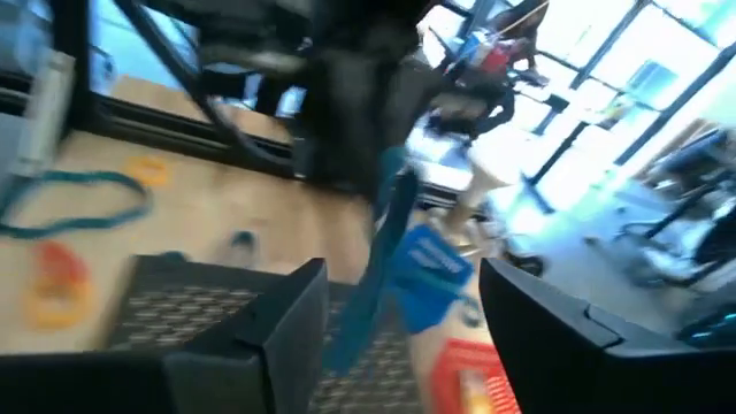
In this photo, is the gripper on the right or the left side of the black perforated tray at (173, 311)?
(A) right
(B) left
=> A
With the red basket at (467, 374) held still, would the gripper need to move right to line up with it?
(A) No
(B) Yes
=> B
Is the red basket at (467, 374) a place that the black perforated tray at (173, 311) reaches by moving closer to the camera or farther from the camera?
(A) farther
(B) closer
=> A
